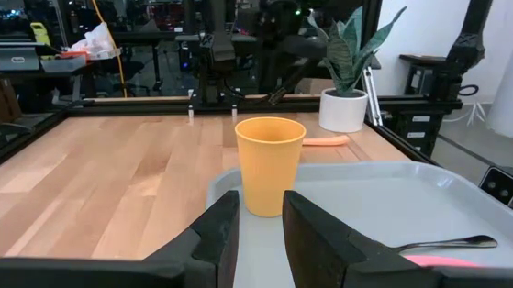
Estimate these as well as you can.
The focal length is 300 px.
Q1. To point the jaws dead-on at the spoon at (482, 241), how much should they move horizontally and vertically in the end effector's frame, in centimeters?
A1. 27.6 centimeters right, 15.7 centimeters down

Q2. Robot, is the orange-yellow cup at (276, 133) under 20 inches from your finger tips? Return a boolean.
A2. true

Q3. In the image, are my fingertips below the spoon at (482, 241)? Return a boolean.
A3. false

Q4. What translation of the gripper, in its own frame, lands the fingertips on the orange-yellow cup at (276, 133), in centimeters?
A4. 4.6 centimeters right, 5.5 centimeters down, 27.8 centimeters forward

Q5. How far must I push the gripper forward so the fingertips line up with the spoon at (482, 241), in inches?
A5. approx. 7.4 inches

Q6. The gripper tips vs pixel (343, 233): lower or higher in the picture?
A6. higher

